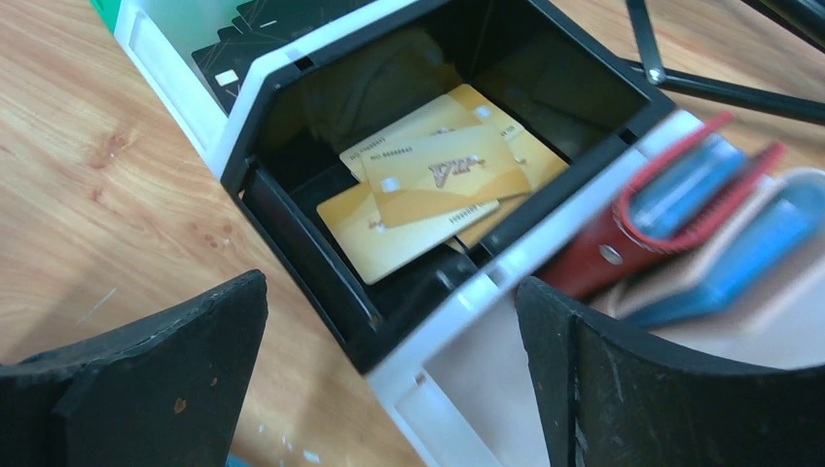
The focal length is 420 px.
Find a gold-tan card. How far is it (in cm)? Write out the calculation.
Position in the image: (437, 174)
Endpoints: (372, 190), (512, 154)
Span in pixels = √((512 - 372)² + (190 - 154)²) = 145 px
True span ≈ 8.4 cm
Depth = focal length × true span / span in pixels = 420 × 8.4 / 145 = 24.3 cm
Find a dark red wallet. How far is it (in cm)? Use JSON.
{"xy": [608, 252], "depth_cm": 14.3}
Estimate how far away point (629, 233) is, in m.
0.131
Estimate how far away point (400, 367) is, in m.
0.164
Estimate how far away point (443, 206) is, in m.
0.227
